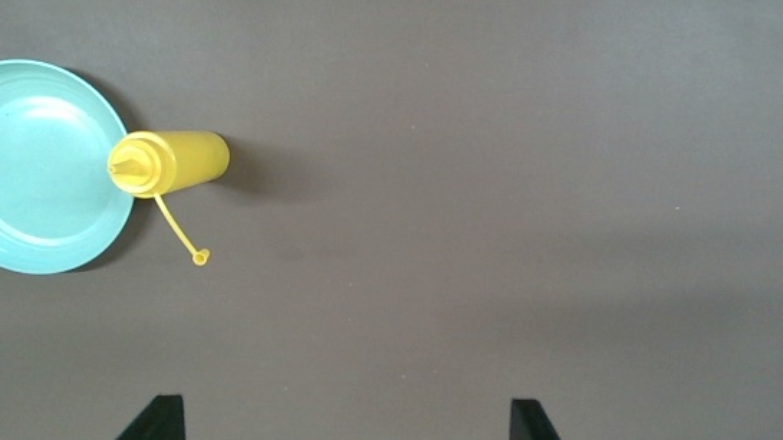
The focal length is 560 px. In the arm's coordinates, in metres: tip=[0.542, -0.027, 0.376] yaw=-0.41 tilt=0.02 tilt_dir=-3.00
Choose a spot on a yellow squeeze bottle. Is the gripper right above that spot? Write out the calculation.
Yellow squeeze bottle: at (153, 163)
Spot straight below the gripper: (381, 220)
Offset right in the picture ≈ -0.154 m
Offset up in the picture ≈ 0.063 m
Picture right, in the arm's axes = (cos(yaw), sin(yaw)) = (cos(-0.41), sin(-0.41)) = (0.917, -0.399)
Picture up, in the arm's axes = (-sin(yaw), cos(yaw)) = (0.399, 0.917)
Move = offset right * picture right + offset up * picture up = -0.154 * (0.917, -0.399) + 0.063 * (0.399, 0.917) = (-0.116, 0.119) m
New position = tip + move = (0.542, -0.027) + (-0.116, 0.119) = (0.426, 0.092) m
Length of the move = sqrt((-0.116)^2 + 0.119^2) = 0.166 m
Lined up (within 0.02 m)? 0.166 >= 0.02, so no
